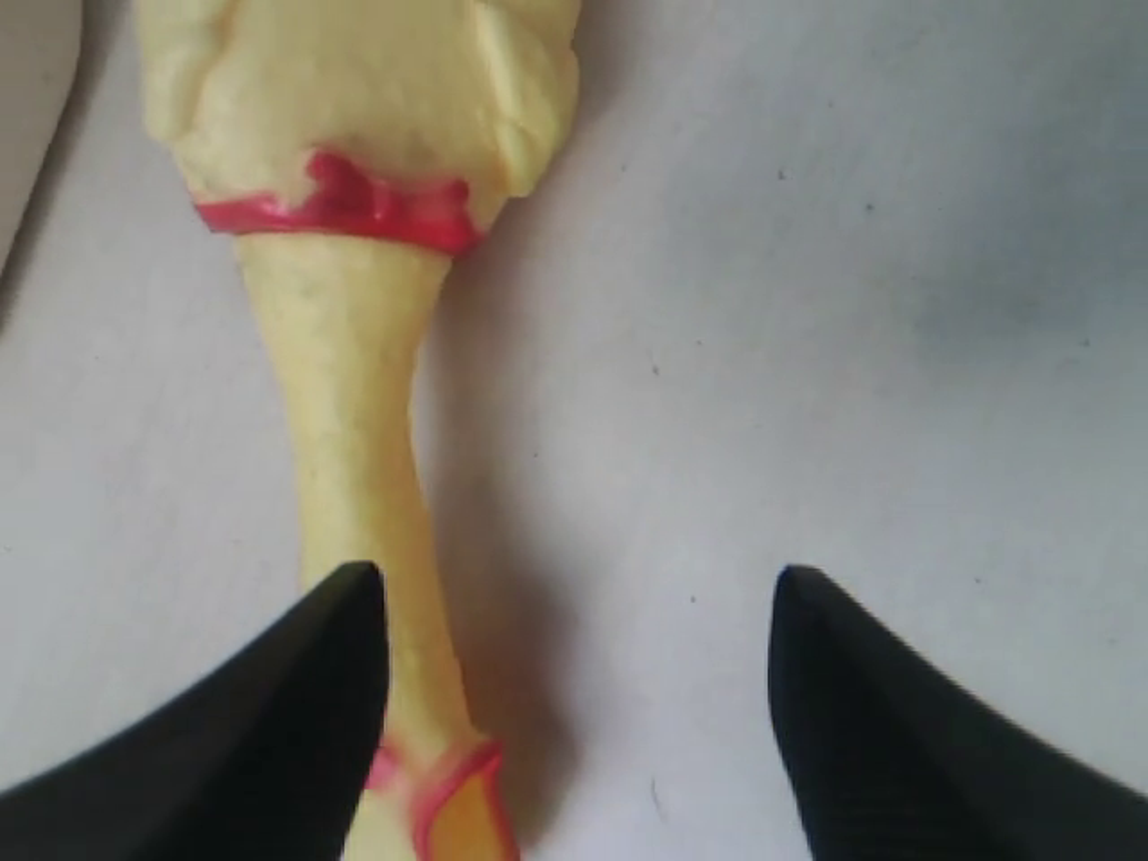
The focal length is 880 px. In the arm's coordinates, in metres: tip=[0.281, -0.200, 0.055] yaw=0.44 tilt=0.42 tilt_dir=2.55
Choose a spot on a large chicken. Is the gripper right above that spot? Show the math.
Large chicken: pixel (352, 135)
Where the gripper would land: (650, 541)
Error right in the image ~ -0.042 m
Error up in the image ~ 0.073 m
Image right, in the arm's axes = (cos(yaw), sin(yaw)) = (cos(0.44), sin(0.44)) = (0.905, 0.426)
Image up, in the arm's axes = (-sin(yaw), cos(yaw)) = (-0.426, 0.905)
Move = error right * image right + error up * image up = -0.042 * (0.905, 0.426) + 0.073 * (-0.426, 0.905) = (-0.069, 0.048) m
New position = tip + move = (0.281, -0.200) + (-0.069, 0.048) = (0.212, -0.152) m
Distance to move = sqrt((-0.069)**2 + 0.048**2) = 0.084 m
Lined up (within 0.02 m)? 0.084 >= 0.02, so no
